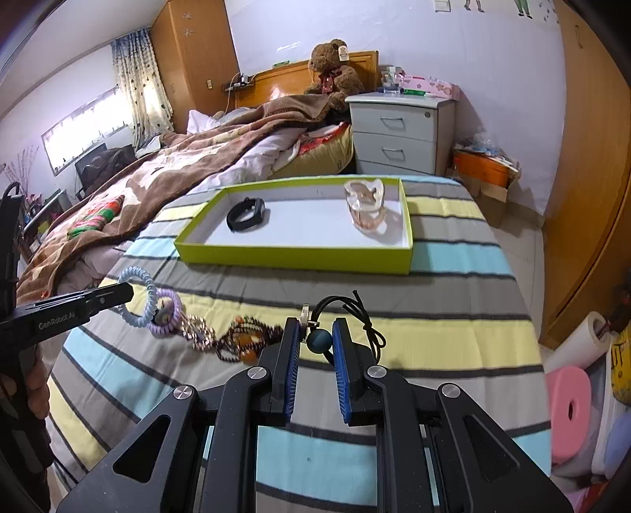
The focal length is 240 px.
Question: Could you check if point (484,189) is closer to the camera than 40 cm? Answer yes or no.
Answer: No.

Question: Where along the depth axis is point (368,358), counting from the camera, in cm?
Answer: 8.8 cm.

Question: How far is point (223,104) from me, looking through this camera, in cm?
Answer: 178.0 cm.

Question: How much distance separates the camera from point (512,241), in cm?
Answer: 88.8 cm.

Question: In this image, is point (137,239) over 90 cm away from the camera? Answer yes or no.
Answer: No.

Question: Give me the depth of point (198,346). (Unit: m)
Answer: 0.197 m.

